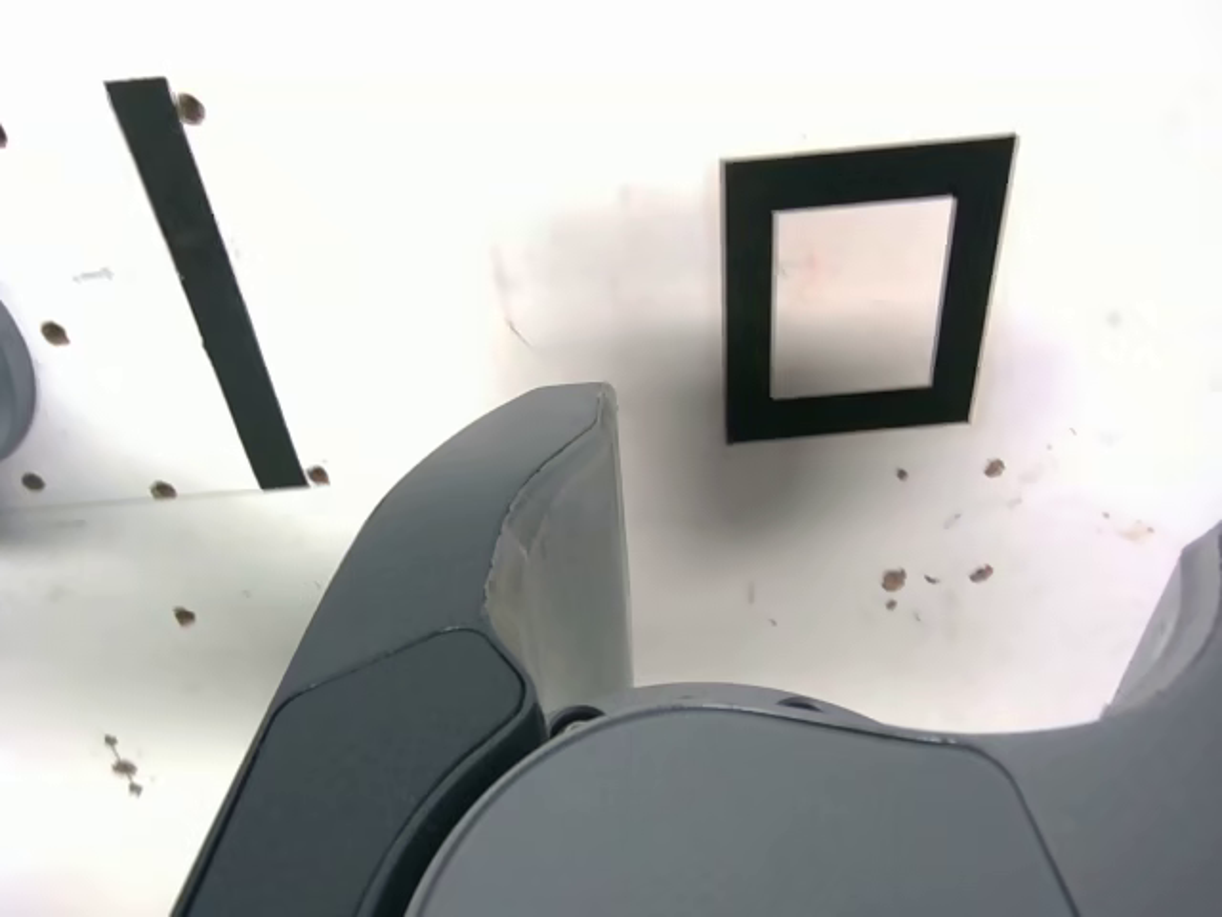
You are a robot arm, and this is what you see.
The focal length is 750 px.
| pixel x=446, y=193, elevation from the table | 0.0 inches. |
